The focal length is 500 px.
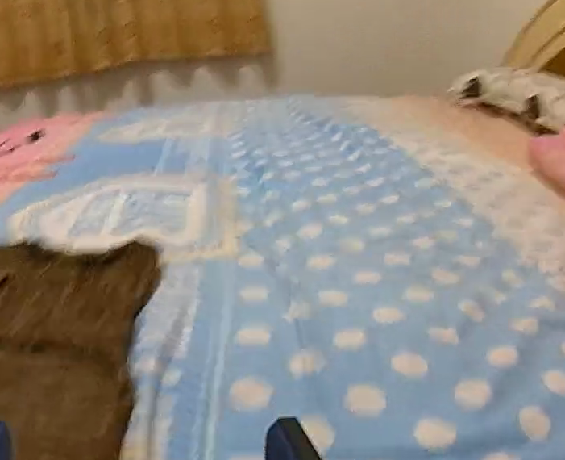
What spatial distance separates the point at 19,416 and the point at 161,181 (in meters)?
0.563

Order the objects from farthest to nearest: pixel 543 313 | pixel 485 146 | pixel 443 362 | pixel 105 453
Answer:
pixel 485 146 > pixel 543 313 > pixel 443 362 > pixel 105 453

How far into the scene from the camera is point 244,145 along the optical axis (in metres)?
1.038

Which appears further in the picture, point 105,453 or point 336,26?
point 336,26

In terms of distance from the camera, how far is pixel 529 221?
2.270ft

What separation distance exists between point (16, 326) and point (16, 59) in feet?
7.074

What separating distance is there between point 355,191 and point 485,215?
8.22 inches

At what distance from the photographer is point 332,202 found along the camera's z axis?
72.7cm

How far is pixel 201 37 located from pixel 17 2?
2.979ft

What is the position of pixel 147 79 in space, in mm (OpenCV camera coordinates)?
(-621, -750, 2287)

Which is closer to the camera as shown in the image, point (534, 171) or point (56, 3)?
point (534, 171)

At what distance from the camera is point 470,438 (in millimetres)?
327

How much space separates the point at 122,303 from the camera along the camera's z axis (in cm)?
46.4

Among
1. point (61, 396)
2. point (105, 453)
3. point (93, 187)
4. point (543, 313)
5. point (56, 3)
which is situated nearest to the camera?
point (105, 453)

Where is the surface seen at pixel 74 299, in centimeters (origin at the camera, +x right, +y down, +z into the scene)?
(-21.2, 6.9, 47.0)

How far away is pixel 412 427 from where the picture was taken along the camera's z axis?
339 mm

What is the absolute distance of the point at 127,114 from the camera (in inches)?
57.36

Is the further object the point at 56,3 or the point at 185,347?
the point at 56,3

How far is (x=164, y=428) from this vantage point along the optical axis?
32.7cm

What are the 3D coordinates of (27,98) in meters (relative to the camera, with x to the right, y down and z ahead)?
(-1.246, -0.718, 2.225)

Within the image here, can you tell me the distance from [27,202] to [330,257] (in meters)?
0.526

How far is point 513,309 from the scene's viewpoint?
48.3 centimetres

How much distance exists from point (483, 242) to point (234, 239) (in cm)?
33.2
